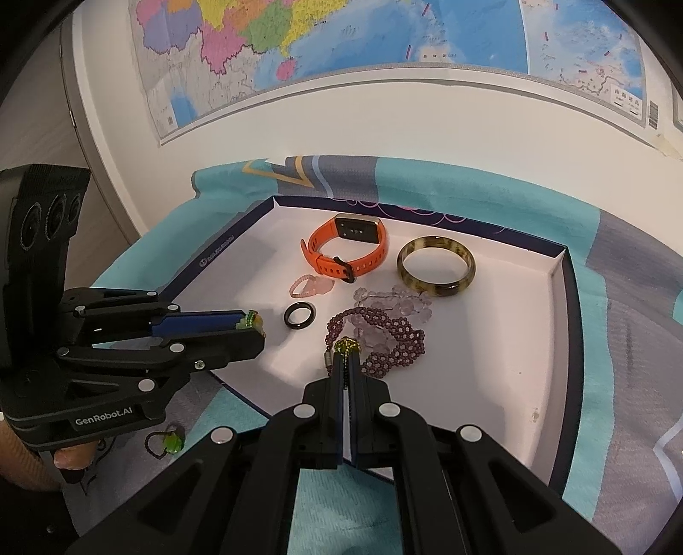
With the gripper opened to 3 cm, will the orange watch fit between the fingers?
=> no
